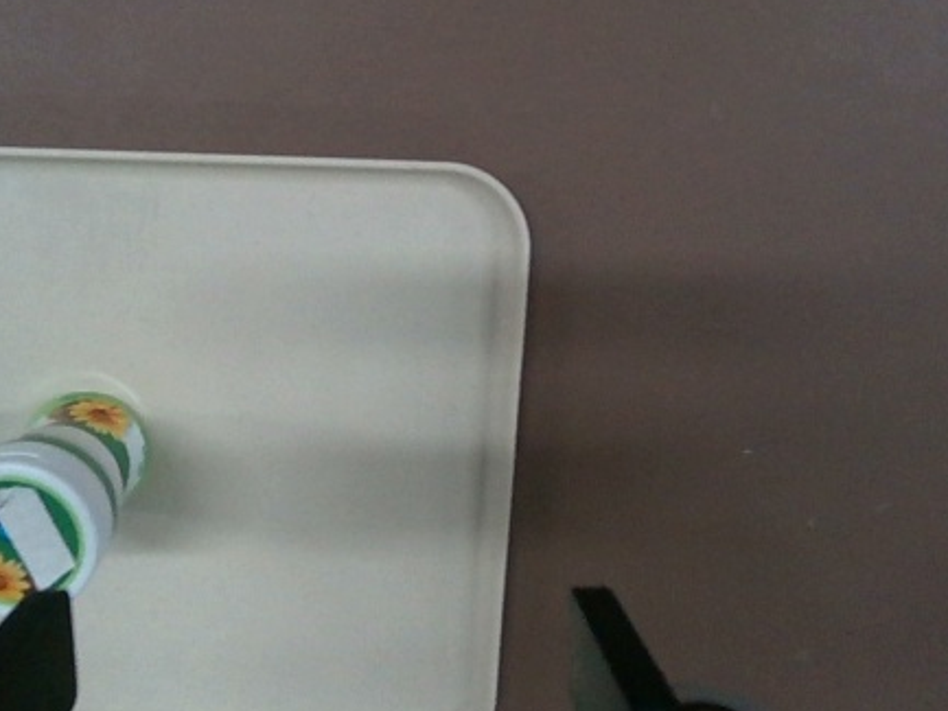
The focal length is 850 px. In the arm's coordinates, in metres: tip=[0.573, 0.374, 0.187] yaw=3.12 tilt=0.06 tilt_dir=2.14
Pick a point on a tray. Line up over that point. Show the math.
Tray: at (325, 327)
Where the gripper would land: (341, 351)
Error right in the picture ≈ -0.006 m
Error up in the picture ≈ 0.010 m
Picture right, in the arm's axes = (cos(yaw), sin(yaw)) = (cos(3.12), sin(3.12)) = (-1.000, 0.022)
Picture up, in the arm's axes = (-sin(yaw), cos(yaw)) = (-0.022, -1.000)
Move = error right × picture right + error up × picture up = -0.006 × (-1.000, 0.022) + 0.010 × (-0.022, -1.000) = (0.006, -0.010) m
Target = tip + move = (0.573, 0.374) + (0.006, -0.010) = (0.579, 0.364) m
Distance to move = √(0.006² + (-0.010)²) = 0.012 m
Lined up to begin with (within 0.02 m)? 0.012 < 0.02, so yes
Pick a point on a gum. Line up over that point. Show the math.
Gum: at (36, 506)
Where the gripper would land: (341, 351)
Error right in the picture ≈ -0.096 m
Error up in the picture ≈ -0.028 m
Picture right, in the arm's axes = (cos(yaw), sin(yaw)) = (cos(3.12), sin(3.12)) = (-1.000, 0.022)
Picture up, in the arm's axes = (-sin(yaw), cos(yaw)) = (-0.022, -1.000)
Move = error right × picture right + error up × picture up = -0.096 × (-1.000, 0.022) + (-0.028) × (-0.022, -1.000) = (0.097, 0.026) m
Target = tip + move = (0.573, 0.374) + (0.097, 0.026) = (0.670, 0.400) m
Distance to move = √(0.097² + 0.026²) = 0.100 m
Lined up to begin with (within 0.02 m)? 0.100 ≥ 0.02, so no
